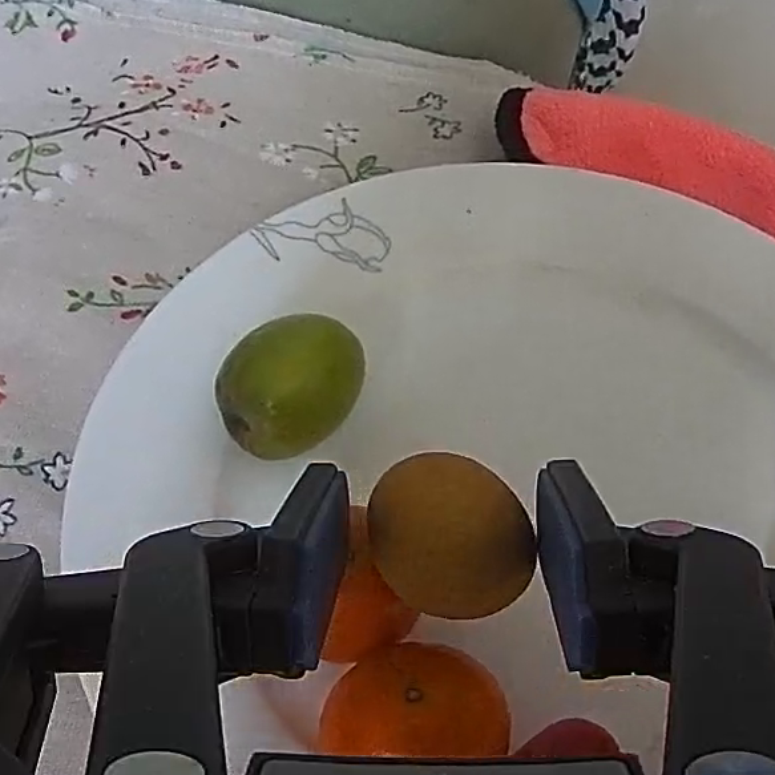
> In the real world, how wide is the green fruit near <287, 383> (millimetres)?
34 millimetres.
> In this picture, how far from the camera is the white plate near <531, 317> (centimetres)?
25.0 centimetres.
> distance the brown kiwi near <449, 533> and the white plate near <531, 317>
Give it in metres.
0.114 metres.
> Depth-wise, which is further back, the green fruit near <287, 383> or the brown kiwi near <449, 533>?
The green fruit.
